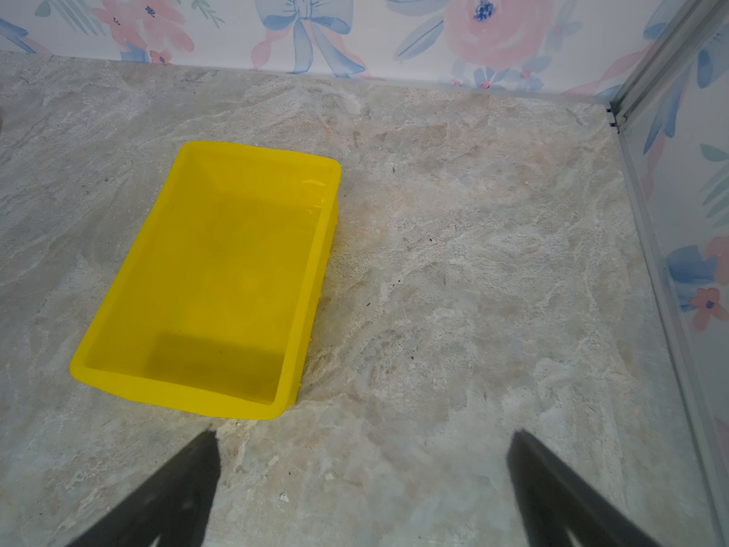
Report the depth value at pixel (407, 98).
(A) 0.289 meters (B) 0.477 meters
B
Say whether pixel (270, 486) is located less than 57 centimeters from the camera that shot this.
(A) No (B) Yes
B
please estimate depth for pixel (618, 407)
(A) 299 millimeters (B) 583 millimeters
A
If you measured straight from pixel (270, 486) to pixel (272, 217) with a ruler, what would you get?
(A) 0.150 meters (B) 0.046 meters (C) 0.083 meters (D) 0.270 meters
D
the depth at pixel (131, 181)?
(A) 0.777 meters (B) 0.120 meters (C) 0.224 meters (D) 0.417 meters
D
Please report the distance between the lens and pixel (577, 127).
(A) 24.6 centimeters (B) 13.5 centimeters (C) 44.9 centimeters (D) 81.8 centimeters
C
